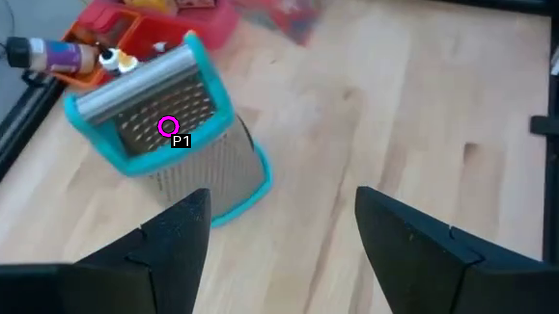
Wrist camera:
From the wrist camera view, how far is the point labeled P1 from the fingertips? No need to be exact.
Distance is 7 in.
